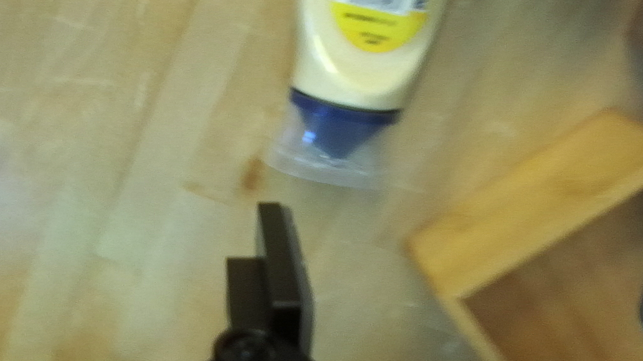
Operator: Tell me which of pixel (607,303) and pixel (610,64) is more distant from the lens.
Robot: pixel (607,303)
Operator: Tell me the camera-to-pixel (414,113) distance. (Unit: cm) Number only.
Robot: 34.6
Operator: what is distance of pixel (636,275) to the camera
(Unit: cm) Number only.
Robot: 40.9
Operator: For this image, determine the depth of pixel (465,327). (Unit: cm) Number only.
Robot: 33.1
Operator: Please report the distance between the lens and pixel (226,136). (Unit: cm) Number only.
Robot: 32.7
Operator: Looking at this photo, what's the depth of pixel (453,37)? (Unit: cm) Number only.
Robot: 33.3
